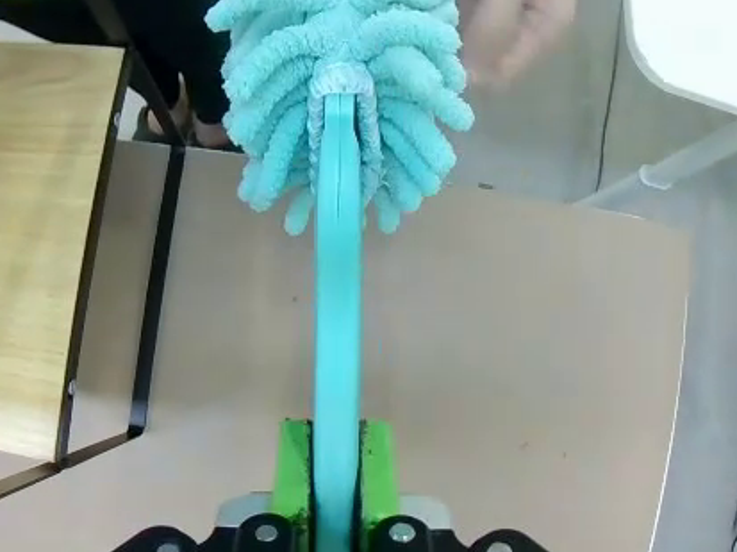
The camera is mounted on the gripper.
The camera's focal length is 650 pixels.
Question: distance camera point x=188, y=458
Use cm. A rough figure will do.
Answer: 43 cm.

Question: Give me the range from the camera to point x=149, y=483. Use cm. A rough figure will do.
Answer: 42 cm.

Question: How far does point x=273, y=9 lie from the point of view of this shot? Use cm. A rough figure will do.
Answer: 14 cm.

